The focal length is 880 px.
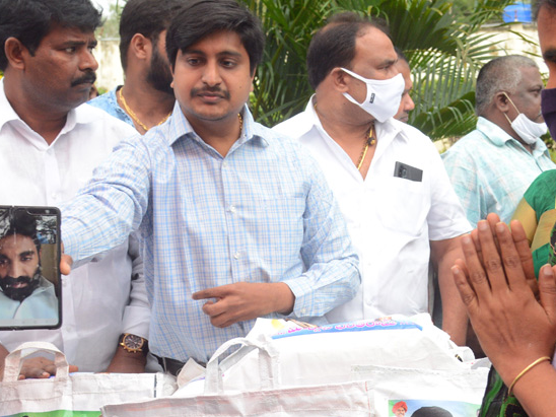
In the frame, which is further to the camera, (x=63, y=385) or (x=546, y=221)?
(x=546, y=221)

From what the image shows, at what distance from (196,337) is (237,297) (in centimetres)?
21

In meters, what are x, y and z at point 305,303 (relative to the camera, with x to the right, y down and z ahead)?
(0.08, 0.29, 2.63)

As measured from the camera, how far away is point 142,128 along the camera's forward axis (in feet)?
12.7

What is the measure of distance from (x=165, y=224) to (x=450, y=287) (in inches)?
51.4

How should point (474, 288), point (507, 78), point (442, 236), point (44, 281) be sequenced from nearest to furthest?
point (474, 288) → point (44, 281) → point (442, 236) → point (507, 78)

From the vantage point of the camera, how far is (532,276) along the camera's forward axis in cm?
138

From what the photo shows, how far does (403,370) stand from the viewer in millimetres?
2136

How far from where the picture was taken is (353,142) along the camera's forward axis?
3594 mm

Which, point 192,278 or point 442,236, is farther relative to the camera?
point 442,236

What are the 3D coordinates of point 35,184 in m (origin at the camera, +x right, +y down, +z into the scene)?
(-0.79, -0.08, 2.96)

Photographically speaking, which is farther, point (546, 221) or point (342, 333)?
point (546, 221)

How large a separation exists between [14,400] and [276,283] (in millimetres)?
808

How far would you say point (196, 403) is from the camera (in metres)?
2.08

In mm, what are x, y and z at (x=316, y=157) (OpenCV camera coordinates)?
(154, -201, 3528)

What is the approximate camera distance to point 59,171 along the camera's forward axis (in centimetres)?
300

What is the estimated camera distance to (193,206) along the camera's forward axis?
2.69 metres

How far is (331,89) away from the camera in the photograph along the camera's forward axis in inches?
142

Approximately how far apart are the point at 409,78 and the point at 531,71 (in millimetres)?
641

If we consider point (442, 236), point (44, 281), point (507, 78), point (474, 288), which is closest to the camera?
point (474, 288)

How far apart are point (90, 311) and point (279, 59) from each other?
3.03 meters

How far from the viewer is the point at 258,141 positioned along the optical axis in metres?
2.84

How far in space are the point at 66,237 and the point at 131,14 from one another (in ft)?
6.30
